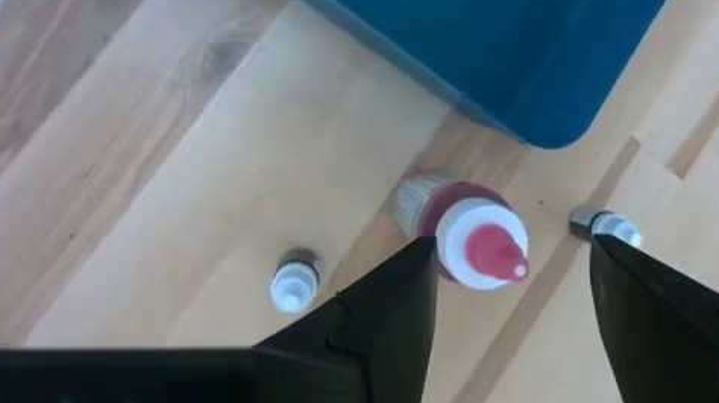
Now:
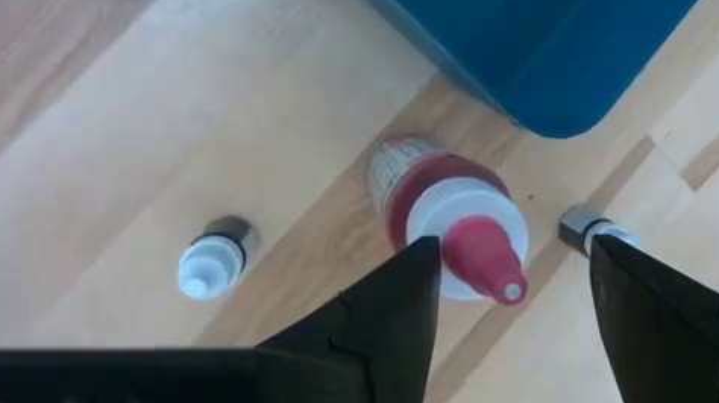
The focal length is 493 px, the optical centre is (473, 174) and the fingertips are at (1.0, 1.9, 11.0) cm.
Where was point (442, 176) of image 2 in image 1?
[455, 200]
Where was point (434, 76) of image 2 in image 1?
[448, 113]
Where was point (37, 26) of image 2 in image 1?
[139, 118]
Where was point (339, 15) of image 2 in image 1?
[368, 76]
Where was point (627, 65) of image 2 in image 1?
[604, 80]
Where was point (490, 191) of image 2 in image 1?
[496, 207]
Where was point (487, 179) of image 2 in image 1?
[492, 197]
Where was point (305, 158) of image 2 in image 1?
[347, 196]
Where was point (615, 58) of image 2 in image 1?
[590, 79]
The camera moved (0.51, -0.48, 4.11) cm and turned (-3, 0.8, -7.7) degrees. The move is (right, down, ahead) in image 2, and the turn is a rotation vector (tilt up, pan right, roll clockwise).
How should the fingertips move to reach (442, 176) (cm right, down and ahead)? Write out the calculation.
In image 1: (455, 200)
Lens distortion: small
Without the rotation = (455, 200) rotated by (3, -0.8, 7.7) degrees = (447, 171)
Parallax in x = 447 - 442 = 5 px, too small to triangulate
Depth ≈ 12.5 cm
Right of the camera = (x - centre x) · depth / focal length = (442 - 473) · 12.5 / 493 = -0.8 cm
Down from the camera = (y - centre y) · depth / focal length = (176 - 174) · 12.5 / 493 = 0.1 cm
Offset = (right, down, depth) - fingertips = (-0.8, 0.1, 12.5) - (1.0, 1.9, 11.0) = (-1.8, -1.8, 1.5) cm
Between the fingers? no
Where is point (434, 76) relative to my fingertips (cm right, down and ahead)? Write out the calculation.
In image 1: (448, 113)
Lens distortion: small
Without the rotation = (448, 113) rotated by (3, -0.8, 7.7) degrees = (451, 83)
Parallax in x = 451 - 434 = 17 px
Pixels from centre = 451 - 473 = -22 px
Depth = (focal length · move right - pixels from centre · move ahead) / parallax = (493 · 0.51 - (-22) · 4.11) / 17 = (251.43 - (-90.42)) / 17 = 341.85 / 17 = 20.1 cm
Right of the camera = (x - centre x) · depth / focal length = (434 - 473) · 20.1 / 493 = -1.6 cm
Down from the camera = (y - centre y) · depth / focal length = (76 - 174) · 20.1 / 493 = -4.0 cm
Offset = (right, down, depth) - fingertips = (-1.6, -4.0, 20.1) - (1.0, 1.9, 11.0) = (-2.6, -5.9, 9.1) cm
Between the fingers? no
